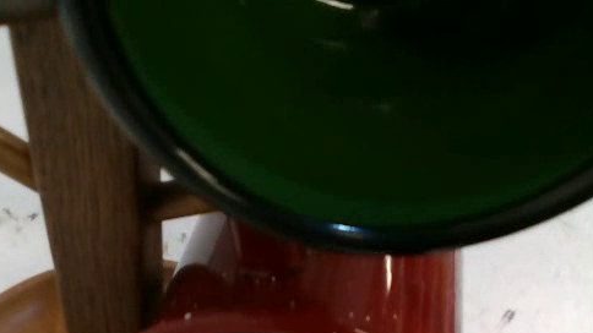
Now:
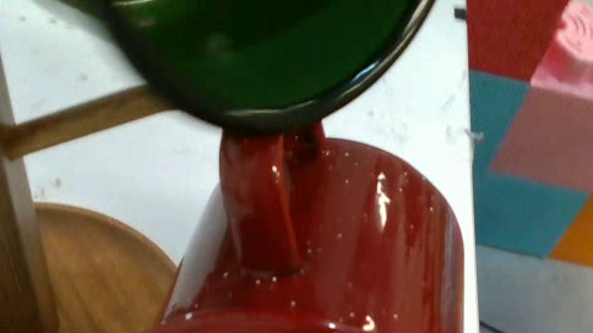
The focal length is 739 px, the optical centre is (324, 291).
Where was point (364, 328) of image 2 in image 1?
moved
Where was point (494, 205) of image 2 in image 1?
out of view
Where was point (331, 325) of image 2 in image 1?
moved
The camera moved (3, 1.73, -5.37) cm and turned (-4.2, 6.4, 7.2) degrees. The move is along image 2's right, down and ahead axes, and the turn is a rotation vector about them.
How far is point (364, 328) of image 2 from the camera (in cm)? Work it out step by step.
Match in image 1: it moved, so can't triangulate
Depth ≈ 14.6 cm
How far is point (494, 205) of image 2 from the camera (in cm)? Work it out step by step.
Match in image 1: out of view, so can't triangulate
Depth ≈ 115.5 cm
